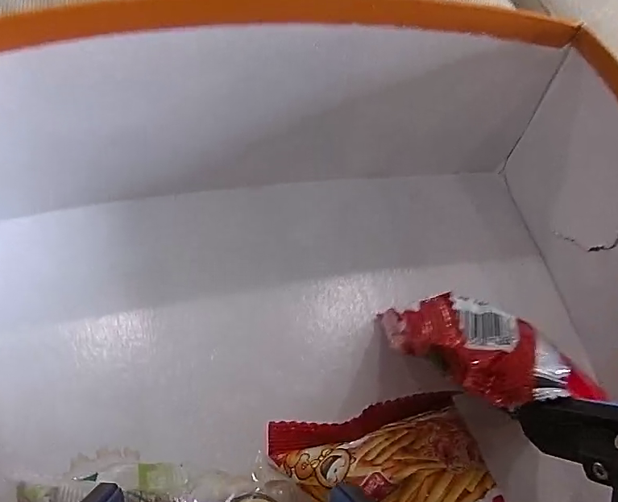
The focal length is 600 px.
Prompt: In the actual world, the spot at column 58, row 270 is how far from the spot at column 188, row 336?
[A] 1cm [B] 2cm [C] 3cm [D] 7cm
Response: [D]

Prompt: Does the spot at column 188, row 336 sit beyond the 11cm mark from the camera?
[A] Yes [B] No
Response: [A]

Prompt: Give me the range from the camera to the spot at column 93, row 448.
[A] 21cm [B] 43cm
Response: [A]

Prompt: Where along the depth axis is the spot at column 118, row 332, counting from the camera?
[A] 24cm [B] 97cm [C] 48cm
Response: [A]

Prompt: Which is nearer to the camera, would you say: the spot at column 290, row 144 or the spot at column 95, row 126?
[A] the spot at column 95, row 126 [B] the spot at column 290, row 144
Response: [A]

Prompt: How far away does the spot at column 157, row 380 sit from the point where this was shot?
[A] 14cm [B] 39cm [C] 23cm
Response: [C]

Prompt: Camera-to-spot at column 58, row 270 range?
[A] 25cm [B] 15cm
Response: [A]

